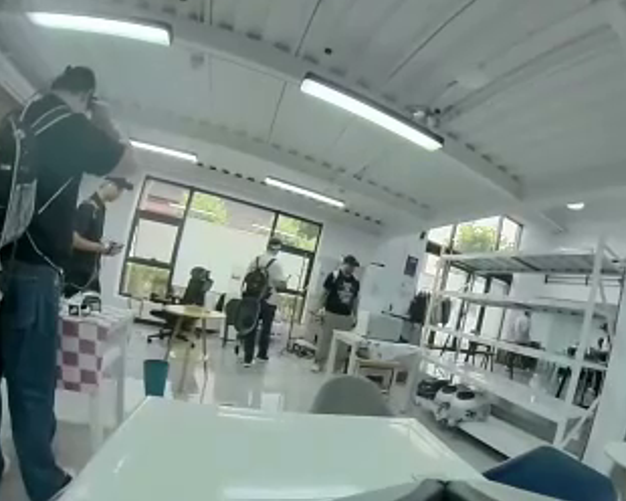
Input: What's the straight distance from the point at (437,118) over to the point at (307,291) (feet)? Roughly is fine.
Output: 11 ft.
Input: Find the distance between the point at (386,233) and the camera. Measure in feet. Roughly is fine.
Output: 17 ft.
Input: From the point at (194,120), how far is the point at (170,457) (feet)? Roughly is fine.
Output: 15 ft.
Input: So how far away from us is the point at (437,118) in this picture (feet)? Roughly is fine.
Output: 9 ft.
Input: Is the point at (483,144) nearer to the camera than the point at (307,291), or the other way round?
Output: The point at (483,144).
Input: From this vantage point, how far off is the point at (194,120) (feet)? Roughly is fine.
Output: 14 ft.
